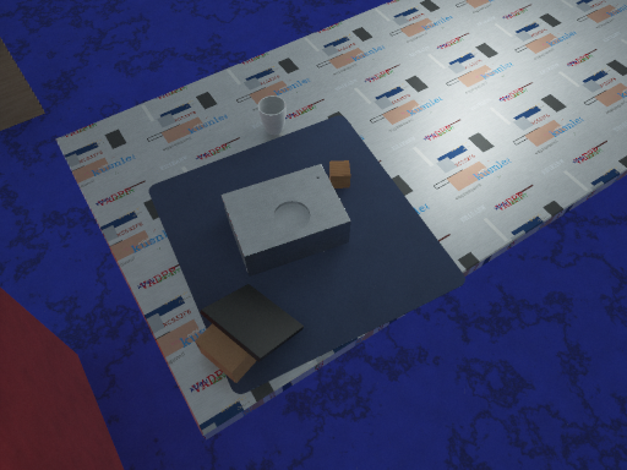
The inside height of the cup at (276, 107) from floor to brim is 55 mm.
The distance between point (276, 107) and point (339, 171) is 184 mm.
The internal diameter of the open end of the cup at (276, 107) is 44 mm.
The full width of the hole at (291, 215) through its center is 54 mm.
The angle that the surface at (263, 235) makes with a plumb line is 90°.
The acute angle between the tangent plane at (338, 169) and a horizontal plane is 1°.
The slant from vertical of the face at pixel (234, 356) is 89°.
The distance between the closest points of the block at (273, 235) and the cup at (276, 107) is 131 mm.
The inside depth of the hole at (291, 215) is 5 mm.
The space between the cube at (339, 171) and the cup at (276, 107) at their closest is 120 mm.
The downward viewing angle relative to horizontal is 57°.
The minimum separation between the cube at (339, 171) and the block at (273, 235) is 14 mm.
